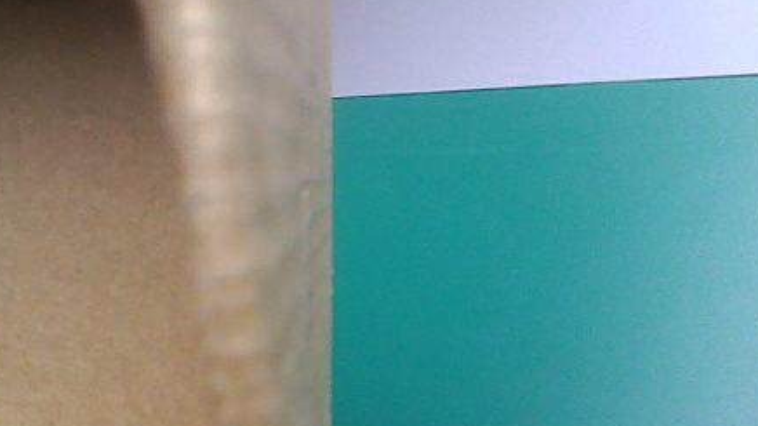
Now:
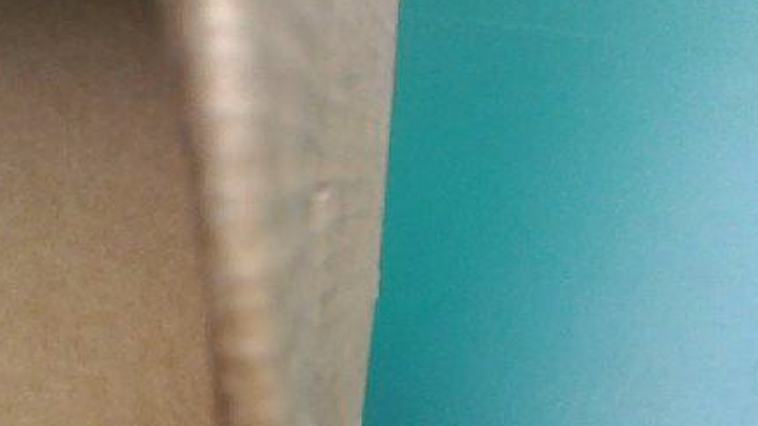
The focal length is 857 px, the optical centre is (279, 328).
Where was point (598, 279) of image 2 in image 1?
[480, 334]
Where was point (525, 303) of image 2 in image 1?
[431, 360]
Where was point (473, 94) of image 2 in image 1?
[388, 212]
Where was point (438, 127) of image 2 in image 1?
[365, 240]
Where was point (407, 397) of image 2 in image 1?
out of view
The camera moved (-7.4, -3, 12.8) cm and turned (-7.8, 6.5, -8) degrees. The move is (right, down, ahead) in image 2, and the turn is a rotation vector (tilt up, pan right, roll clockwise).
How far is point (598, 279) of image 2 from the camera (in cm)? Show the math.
Match in image 1: (480, 334)
Lens distortion: small
Corrected for the turn = (480, 334) rotated by (7.8, -6.5, 8) degrees = (386, 239)
Parallax in x = 386 - 598 = -212 px
Pixels from centre = 386 - 279 = 107 px
Depth = (focal length * move right - pixels from centre * move ahead) / parallax = (857 * (-7.4) - 107 * 12.8) / (-212) = (-6341.8 - 1369.6) / (-212) = -7711.4 / (-212) = 36.4 cm
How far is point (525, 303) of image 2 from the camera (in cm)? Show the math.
Match in image 1: (431, 360)
Lens distortion: small
Corrected for the turn = (431, 360) rotated by (7.8, -6.5, 8) degrees = (335, 258)
Parallax in x = 335 - 525 = -190 px
Pixels from centre = 335 - 279 = 56 px
Depth = (focal length * move right - pixels from centre * move ahead) / parallax = (857 * (-7.4) - 56 * 12.8) / (-190) = (-6341.8 - 716.8) / (-190) = -7058.6 / (-190) = 37.2 cm
